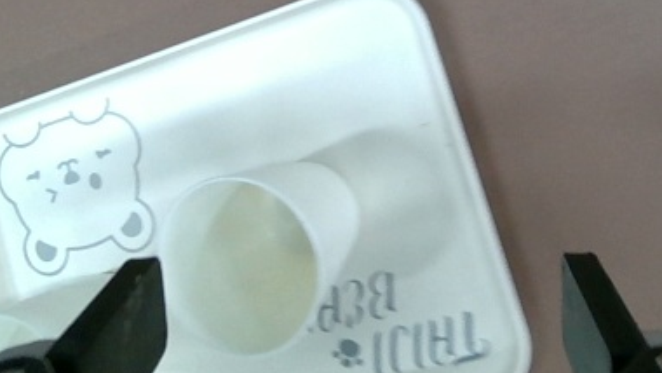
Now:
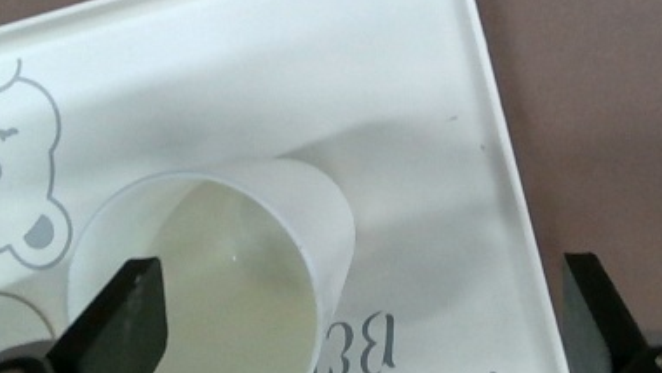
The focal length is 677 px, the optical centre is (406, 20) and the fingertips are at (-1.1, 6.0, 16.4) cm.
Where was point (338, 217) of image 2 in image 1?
[344, 203]
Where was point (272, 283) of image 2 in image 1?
[300, 253]
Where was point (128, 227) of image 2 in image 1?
[192, 218]
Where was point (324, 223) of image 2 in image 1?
[332, 209]
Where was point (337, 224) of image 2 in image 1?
[342, 208]
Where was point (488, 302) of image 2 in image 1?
[459, 260]
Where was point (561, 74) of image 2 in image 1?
[502, 85]
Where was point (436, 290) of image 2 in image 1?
[421, 252]
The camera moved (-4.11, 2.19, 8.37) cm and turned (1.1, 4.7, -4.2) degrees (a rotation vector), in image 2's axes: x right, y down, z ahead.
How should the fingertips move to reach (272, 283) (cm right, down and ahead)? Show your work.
Same point in image 1: (300, 253)
Lens distortion: small
With the camera's turn undone = (300, 253) rotated by (-1.1, -4.7, 4.2) degrees = (224, 261)
Shift in x = 224 - 272 = -48 px
Pixels from centre = 224 - 406 = -182 px
Depth = (focal length * move right - pixels from centre * move ahead) / shift = (677 * (-4.11) - (-182) * 8.37) / (-48) = (-2782.47 - (-1523.34)) / (-48) = -1259.13 / (-48) = 26.2 cm
Right of the camera = (x - centre x) * depth / focal length = (272 - 406) * 26.2 / 677 = -5.2 cm
Down from the camera = (y - centre y) * depth / focal length = (283 - 20) * 26.2 / 677 = 10.2 cm
From the fingertips = (right, down, depth) - fingertips = (-5.2, 10.2, 26.2) - (-1.1, 6.0, 16.4) = (-4.1, 4.2, 9.8) cm
Between the fingers? no
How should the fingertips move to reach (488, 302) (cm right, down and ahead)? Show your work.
Same point in image 1: (459, 260)
Lens distortion: small
With the camera's turn undone = (459, 260) rotated by (-1.1, -4.7, 4.2) degrees = (385, 275)
Shift in x = 385 - 488 = -103 px
Pixels from centre = 385 - 406 = -21 px
Depth = (focal length * move right - pixels from centre * move ahead) / shift = (677 * (-4.11) - (-21) * 8.37) / (-103) = (-2782.47 - (-175.77)) / (-103) = -2606.7 / (-103) = 25.3 cm
Right of the camera = (x - centre x) * depth / focal length = (488 - 406) * 25.3 / 677 = 3.1 cm
Down from the camera = (y - centre y) * depth / focal length = (302 - 20) * 25.3 / 677 = 10.5 cm
From the fingertips = (right, down, depth) - fingertips = (3.1, 10.5, 25.3) - (-1.1, 6.0, 16.4) = (4.2, 4.5, 8.9) cm
Between the fingers? no
